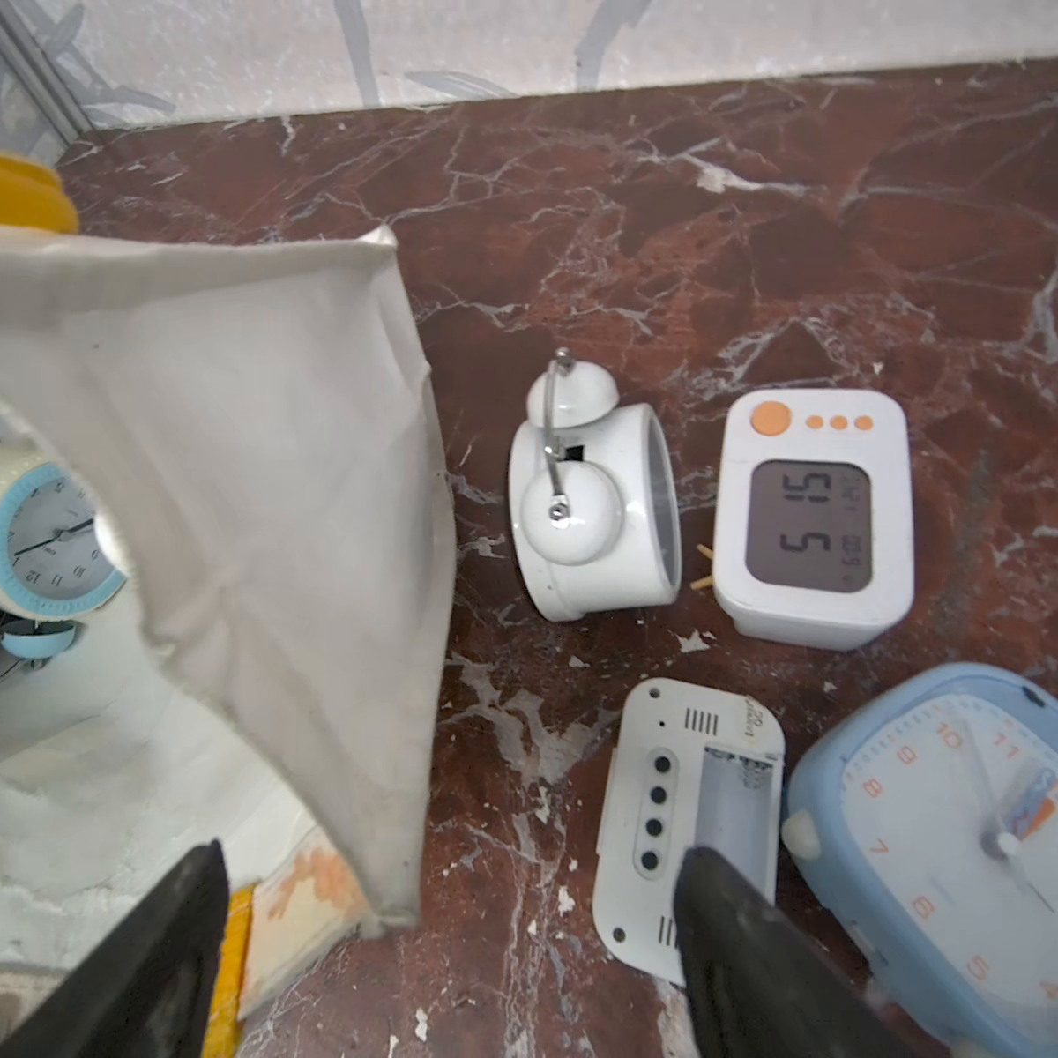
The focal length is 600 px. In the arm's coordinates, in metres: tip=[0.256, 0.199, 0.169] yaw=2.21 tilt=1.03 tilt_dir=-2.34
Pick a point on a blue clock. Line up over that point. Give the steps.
Blue clock: at (1039, 901)
Where the gripper would land: (558, 899)
Error right in the picture ≈ 0.140 m
Error up in the picture ≈ -0.001 m
Picture right, in the arm's axes = (cos(yaw), sin(yaw)) = (cos(2.21), sin(2.21)) = (-0.597, 0.803)
Picture up, in the arm's axes = (-sin(yaw), cos(yaw)) = (-0.803, -0.597)
Move = error right * picture right + error up * picture up = 0.140 * (-0.597, 0.803) + (-0.001) * (-0.803, -0.597) = (-0.083, 0.113) m
Target = tip + move = (0.256, 0.199) + (-0.083, 0.113) = (0.173, 0.312) m
Distance to move = sqrt((-0.083)^2 + 0.113^2) = 0.140 m
Lined up to begin with (within 0.02 m)? 0.140 >= 0.02, so no
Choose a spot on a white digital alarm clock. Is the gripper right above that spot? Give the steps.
White digital alarm clock: at (815, 468)
Where the gripper would land: (558, 899)
Error right in the picture ≈ 0.120 m
Error up in the picture ≈ 0.141 m
Picture right, in the arm's axes = (cos(yaw), sin(yaw)) = (cos(2.21), sin(2.21)) = (-0.597, 0.803)
Picture up, in the arm's axes = (-sin(yaw), cos(yaw)) = (-0.803, -0.597)
Move = error right * picture right + error up * picture up = 0.120 * (-0.597, 0.803) + 0.141 * (-0.803, -0.597) = (-0.185, 0.012) m
Target = tip + move = (0.256, 0.199) + (-0.185, 0.012) = (0.071, 0.211) m
Distance to move = sqrt((-0.185)^2 + 0.012^2) = 0.185 m
Lined up (within 0.02 m)? 0.185 >= 0.02, so no
